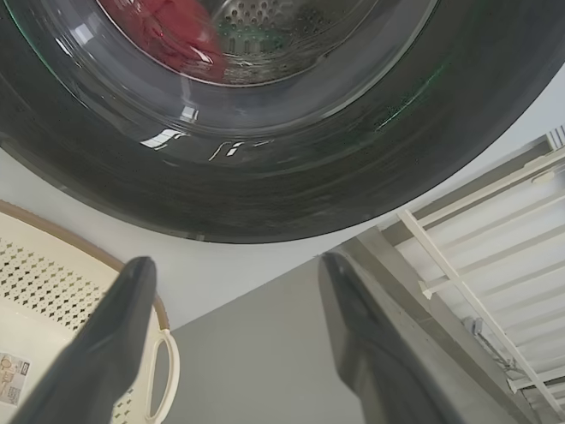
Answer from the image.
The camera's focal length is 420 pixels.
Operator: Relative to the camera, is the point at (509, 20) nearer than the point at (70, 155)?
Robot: Yes.
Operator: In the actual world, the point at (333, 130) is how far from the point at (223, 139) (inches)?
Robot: 3.9 inches.
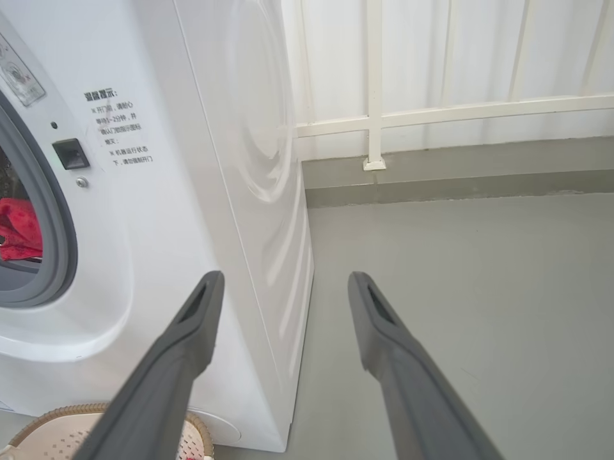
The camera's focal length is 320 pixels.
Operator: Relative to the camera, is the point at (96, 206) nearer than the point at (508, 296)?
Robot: Yes.
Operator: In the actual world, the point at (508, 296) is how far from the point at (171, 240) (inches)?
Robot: 26.4 inches.
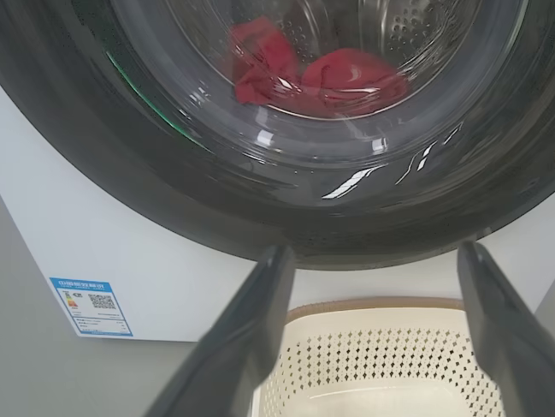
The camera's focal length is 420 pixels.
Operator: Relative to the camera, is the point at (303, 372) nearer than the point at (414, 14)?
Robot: No.
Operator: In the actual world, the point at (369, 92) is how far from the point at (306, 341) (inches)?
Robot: 11.6 inches.
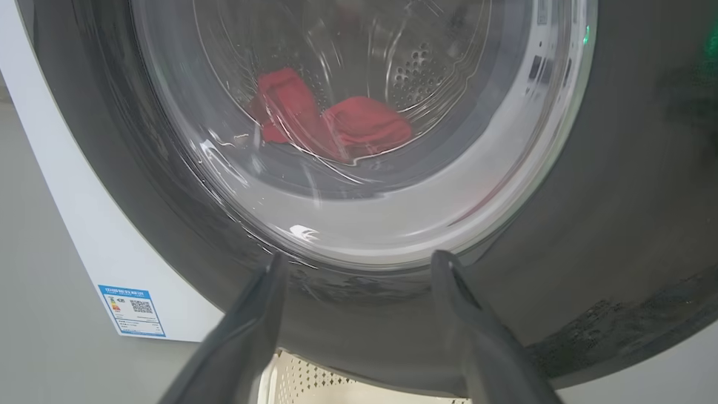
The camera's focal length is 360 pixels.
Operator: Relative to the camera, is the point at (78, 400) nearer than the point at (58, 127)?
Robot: No.
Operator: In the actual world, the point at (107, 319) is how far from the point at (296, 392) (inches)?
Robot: 13.6 inches.
